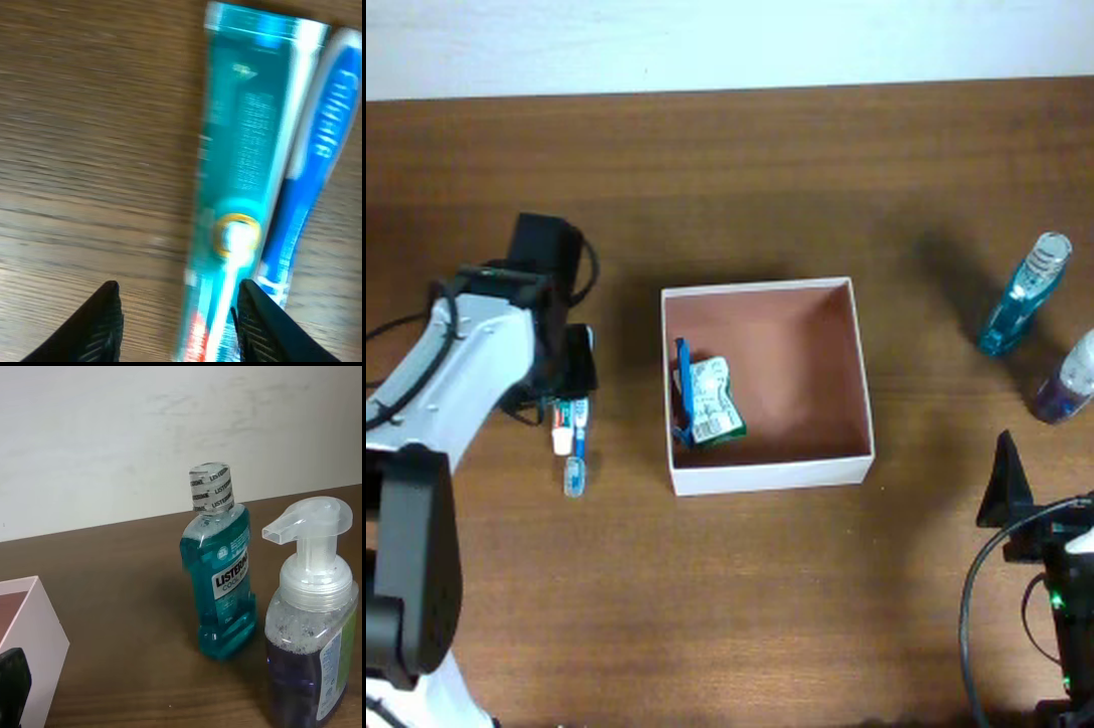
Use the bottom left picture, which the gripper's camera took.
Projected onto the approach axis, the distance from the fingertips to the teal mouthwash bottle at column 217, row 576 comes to 16 centimetres.
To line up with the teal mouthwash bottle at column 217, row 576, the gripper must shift right.
